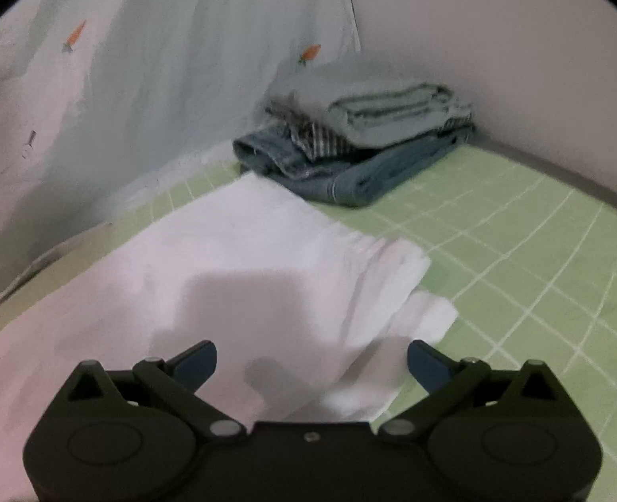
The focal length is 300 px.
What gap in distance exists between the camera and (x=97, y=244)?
42.2cm

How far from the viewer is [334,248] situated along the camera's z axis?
0.251 m

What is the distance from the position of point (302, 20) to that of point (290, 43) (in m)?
0.061

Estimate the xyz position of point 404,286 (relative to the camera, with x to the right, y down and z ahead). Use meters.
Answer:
(0.067, 0.024, 0.197)

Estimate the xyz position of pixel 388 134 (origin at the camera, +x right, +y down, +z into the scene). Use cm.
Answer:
(9.3, -14.0, 32.4)

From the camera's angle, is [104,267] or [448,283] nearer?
[448,283]

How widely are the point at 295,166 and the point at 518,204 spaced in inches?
10.54

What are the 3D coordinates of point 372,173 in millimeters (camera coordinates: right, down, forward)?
(69, -84, 310)

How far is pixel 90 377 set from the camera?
66 mm

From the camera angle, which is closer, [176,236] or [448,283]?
[448,283]

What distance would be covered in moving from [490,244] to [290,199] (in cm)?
21.1

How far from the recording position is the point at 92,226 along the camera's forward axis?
48.0 cm

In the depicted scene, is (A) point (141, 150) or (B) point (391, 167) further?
(A) point (141, 150)

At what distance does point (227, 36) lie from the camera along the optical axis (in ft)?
1.467

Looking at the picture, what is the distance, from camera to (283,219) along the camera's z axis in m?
0.307

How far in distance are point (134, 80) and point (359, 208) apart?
0.462 metres

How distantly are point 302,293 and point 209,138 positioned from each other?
473mm

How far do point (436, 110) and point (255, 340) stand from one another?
1.168ft

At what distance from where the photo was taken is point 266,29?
47.1 cm

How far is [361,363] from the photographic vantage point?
0.164 metres

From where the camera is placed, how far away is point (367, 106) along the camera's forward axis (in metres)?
0.308

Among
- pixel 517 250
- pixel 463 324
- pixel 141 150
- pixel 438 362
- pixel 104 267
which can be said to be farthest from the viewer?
pixel 141 150

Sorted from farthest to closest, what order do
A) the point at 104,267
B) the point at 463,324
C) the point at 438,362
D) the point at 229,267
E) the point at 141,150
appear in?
the point at 141,150
the point at 104,267
the point at 229,267
the point at 463,324
the point at 438,362
